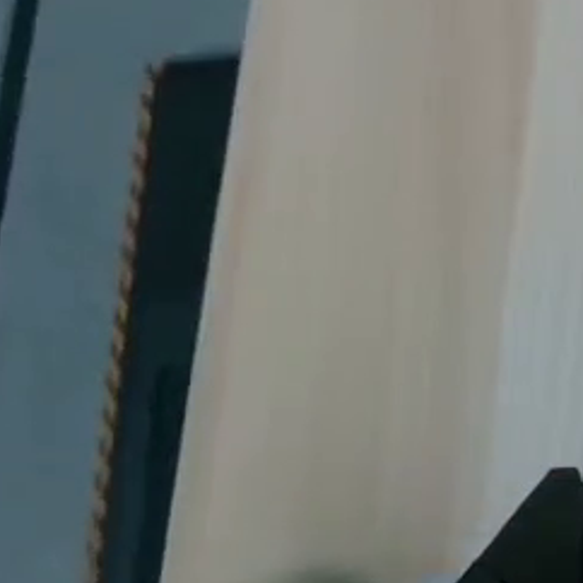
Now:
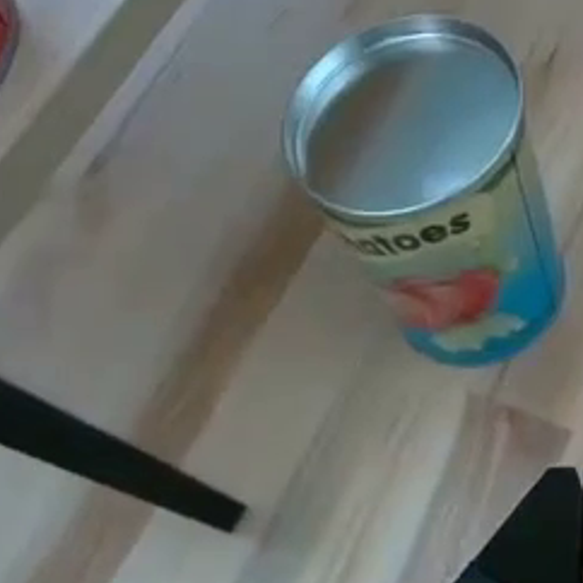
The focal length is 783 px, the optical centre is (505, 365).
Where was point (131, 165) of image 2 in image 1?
hidden
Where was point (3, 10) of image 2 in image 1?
out of view
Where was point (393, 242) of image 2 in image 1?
out of view
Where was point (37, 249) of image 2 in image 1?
hidden
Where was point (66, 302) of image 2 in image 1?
out of view
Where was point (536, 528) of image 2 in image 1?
on the gripper
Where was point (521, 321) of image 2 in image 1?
out of view
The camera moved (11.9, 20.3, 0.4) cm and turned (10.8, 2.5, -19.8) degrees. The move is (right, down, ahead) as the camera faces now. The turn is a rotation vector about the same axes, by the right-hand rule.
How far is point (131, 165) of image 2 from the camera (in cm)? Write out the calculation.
In image 1: hidden, so can't triangulate
Depth: about 35.8 cm
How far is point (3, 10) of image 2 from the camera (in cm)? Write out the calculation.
In image 1: out of view, so can't triangulate
Depth: about 17.4 cm
